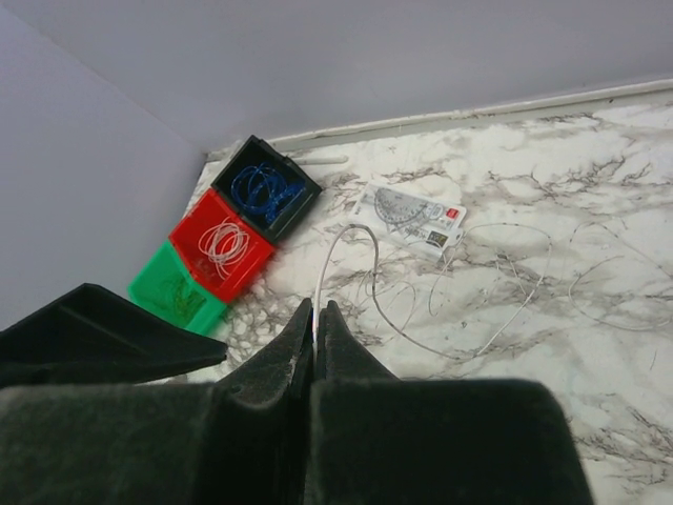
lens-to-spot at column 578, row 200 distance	46.6 cm
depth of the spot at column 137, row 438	3.1 cm
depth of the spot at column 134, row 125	85.7 cm
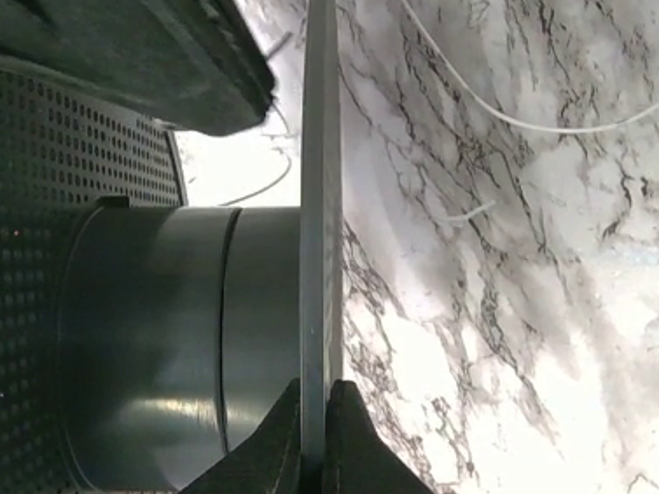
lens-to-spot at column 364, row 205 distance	32.6 cm
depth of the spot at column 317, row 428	10.5 cm
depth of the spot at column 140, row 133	20.3 cm
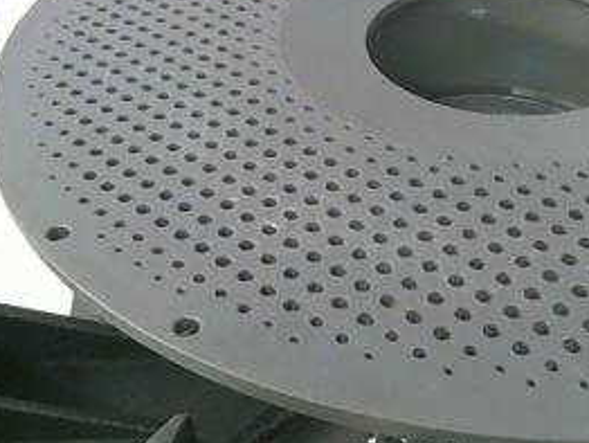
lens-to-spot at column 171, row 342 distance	12.2 cm
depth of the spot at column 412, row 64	20.4 cm
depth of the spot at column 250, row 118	16.2 cm
